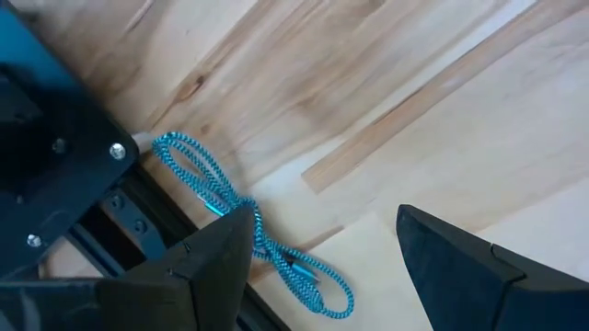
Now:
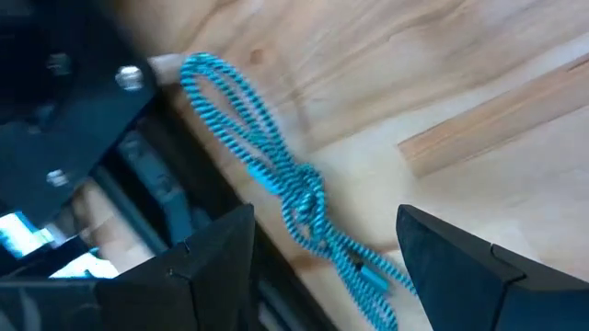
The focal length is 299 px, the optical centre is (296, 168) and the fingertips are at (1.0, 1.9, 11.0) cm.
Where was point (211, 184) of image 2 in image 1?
[176, 222]
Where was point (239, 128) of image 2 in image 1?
[198, 177]
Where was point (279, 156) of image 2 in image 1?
[227, 193]
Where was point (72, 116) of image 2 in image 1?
[61, 183]
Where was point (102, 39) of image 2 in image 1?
[96, 126]
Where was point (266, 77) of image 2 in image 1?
[212, 142]
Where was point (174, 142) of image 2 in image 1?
[147, 194]
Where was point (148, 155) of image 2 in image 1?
[127, 205]
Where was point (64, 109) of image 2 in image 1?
[52, 180]
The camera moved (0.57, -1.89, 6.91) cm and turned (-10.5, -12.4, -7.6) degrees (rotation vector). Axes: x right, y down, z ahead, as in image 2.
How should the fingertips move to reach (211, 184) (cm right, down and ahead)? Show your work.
In image 1: (176, 222)
Lens distortion: small
With the camera's turn undone = (176, 222) rotated by (10.5, 12.4, 7.6) degrees = (245, 154)
Parallax in x = 245 - 211 = 34 px
Pixels from centre = 245 - 296 = -51 px
Depth = (focal length × move right - pixels from centre × move ahead) / parallax = (299 × 0.57 - (-51) × 6.91) / 34 = (170.43 - (-352.41)) / 34 = 522.84 / 34 = 15.4 cm
Right of the camera = (x - centre x) × depth / focal length = (211 - 296) × 15.4 / 299 = -4.4 cm
Down from the camera = (y - centre y) × depth / focal length = (184 - 168) × 15.4 / 299 = 0.8 cm
Offset = (right, down, depth) - fingertips = (-4.4, 0.8, 15.4) - (1.0, 1.9, 11.0) = (-5.4, -1.1, 4.4) cm
Is that point where the fingertips would close? no
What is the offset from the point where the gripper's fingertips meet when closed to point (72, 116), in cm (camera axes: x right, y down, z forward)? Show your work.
In image 1: (61, 183)
Lens distortion: small
With the camera's turn undone = (61, 183) rotated by (10.5, 12.4, 7.6) degrees = (152, 106)
Parallax in x = 152 - 72 = 80 px
Pixels from centre = 152 - 296 = -144 px
Depth = (focal length × move right - pixels from centre × move ahead) / parallax = (299 × 0.57 - (-144) × 6.91) / 80 = (170.43 - (-995.04)) / 80 = 1165.47 / 80 = 14.6 cm
Right of the camera ≈ -11.1 cm
Down from the camera ≈ -2.6 cm
Offset = (right, down, depth) - fingertips = (-11.1, -2.6, 14.6) - (1.0, 1.9, 11.0) = (-12.1, -4.5, 3.6) cm
Is that point where the fingertips would close? no
